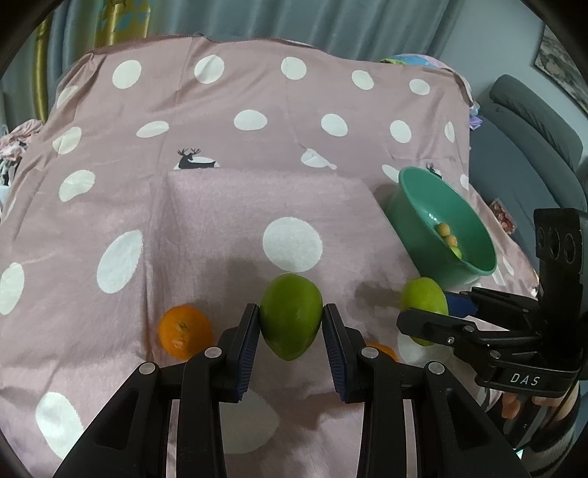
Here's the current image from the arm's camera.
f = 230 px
Prompt: Tell me the coordinates of the green mango in the camera's frame of reference, where the axes are x right, y down, z forward, in centimetres.
Response: (0.0, 3.1, 10.5)

